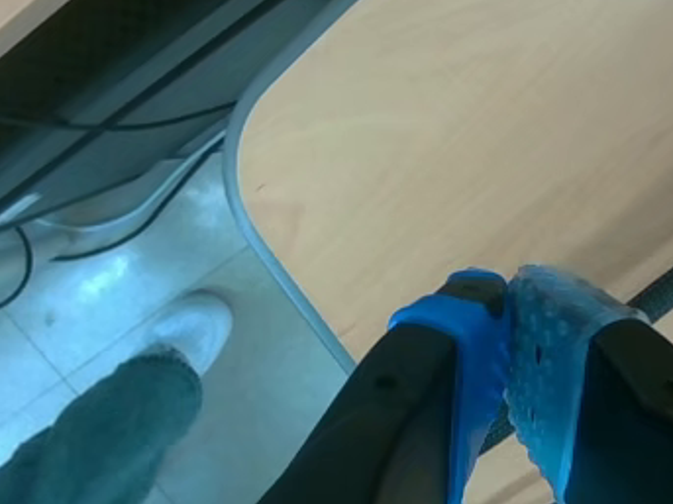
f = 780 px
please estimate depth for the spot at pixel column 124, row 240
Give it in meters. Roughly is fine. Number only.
1.10
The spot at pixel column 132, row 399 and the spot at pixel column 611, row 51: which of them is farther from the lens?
spot at pixel column 132, row 399
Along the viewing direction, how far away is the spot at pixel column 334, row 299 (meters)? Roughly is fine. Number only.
0.35
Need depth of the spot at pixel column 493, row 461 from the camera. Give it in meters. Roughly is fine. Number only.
0.36
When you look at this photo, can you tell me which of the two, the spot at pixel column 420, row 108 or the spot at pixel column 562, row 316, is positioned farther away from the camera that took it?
spot at pixel column 420, row 108
